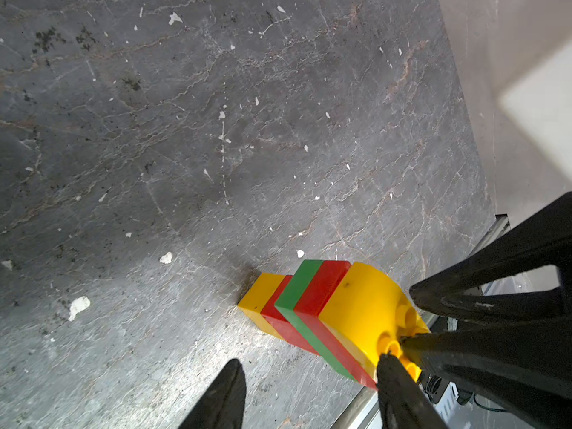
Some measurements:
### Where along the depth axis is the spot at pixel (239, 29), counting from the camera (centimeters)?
25.6

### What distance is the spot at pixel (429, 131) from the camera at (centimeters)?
42.4

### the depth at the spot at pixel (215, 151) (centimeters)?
23.2

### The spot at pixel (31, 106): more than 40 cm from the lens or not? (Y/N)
N

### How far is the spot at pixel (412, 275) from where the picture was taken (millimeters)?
358

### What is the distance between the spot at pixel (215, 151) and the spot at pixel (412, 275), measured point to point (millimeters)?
281

